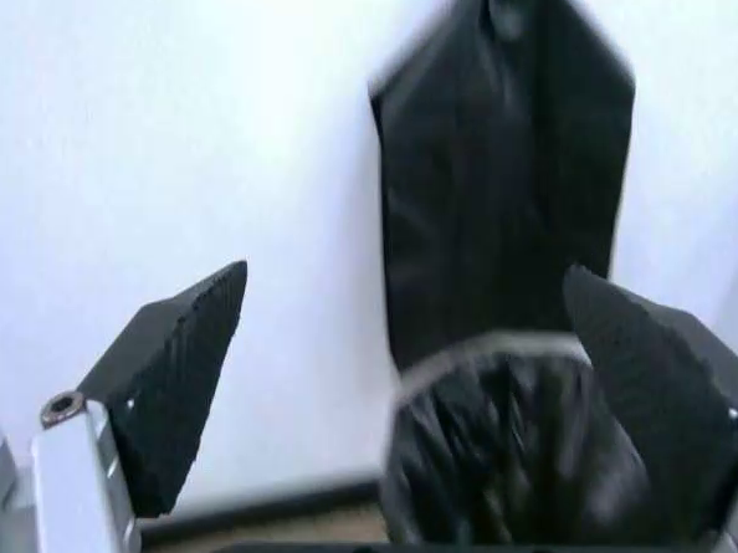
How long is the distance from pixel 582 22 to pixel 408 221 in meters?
0.25

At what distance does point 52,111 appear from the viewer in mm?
419

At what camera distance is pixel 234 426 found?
55.6cm

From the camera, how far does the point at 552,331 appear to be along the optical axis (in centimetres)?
55.7

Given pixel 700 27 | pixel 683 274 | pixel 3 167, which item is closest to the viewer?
pixel 3 167

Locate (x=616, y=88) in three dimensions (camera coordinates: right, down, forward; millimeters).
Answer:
(288, -163, 464)

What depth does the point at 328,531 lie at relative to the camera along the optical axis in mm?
615

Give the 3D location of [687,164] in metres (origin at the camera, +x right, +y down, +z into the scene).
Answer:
(0.446, -0.117, 0.559)

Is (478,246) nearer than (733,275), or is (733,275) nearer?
(478,246)

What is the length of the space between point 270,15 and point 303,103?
7.5 cm

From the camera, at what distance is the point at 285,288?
514mm

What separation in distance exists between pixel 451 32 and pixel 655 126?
31.5cm

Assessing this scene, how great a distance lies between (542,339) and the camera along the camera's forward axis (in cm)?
56.4

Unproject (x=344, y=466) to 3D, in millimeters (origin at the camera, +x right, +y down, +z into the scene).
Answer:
(-36, 215, 607)

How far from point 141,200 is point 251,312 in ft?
0.52

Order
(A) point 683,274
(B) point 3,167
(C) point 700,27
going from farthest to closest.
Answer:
(A) point 683,274 → (C) point 700,27 → (B) point 3,167

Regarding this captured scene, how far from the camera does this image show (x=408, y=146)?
0.45 m

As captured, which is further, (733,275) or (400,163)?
(733,275)

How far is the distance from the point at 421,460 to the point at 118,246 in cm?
38.5

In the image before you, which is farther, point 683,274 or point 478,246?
point 683,274

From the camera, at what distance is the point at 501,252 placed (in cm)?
51.5

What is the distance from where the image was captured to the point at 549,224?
0.51 metres

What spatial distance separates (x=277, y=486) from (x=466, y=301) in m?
0.34
